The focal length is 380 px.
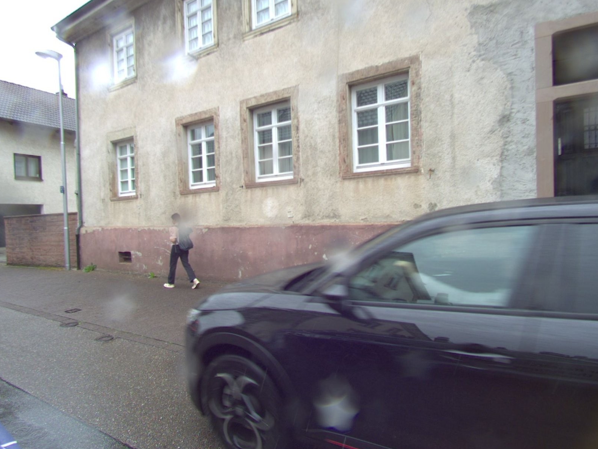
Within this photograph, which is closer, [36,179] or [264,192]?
[264,192]

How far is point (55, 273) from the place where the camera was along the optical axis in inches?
412

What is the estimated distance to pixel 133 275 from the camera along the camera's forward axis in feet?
31.1

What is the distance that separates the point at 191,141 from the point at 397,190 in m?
4.97

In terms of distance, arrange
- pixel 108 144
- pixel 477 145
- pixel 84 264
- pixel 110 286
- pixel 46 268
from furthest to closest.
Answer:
pixel 46 268 → pixel 84 264 → pixel 108 144 → pixel 110 286 → pixel 477 145

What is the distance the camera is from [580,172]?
635 cm

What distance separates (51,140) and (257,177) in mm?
18152

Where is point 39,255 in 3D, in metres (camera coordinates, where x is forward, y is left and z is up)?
(11.93, 8.55, -0.98)

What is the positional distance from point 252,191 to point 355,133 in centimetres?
228

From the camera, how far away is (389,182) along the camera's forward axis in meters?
6.01

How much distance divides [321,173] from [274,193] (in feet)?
3.44

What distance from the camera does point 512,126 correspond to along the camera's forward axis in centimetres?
513

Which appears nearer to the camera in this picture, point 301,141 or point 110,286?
point 301,141

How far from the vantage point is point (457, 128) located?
547 cm

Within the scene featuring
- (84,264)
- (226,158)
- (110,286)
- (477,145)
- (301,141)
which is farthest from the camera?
(84,264)

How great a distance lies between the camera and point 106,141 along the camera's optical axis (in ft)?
33.1

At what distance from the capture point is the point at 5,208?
18221 mm

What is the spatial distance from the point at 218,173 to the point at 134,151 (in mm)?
3389

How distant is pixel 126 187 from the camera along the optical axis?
10.1 metres

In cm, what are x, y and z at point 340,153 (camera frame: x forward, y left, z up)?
(641, -70, 117)

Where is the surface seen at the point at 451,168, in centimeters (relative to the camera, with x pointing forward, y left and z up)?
(554, -218, 78)

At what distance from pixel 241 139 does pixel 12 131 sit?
1744cm

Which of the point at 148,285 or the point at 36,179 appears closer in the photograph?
the point at 148,285
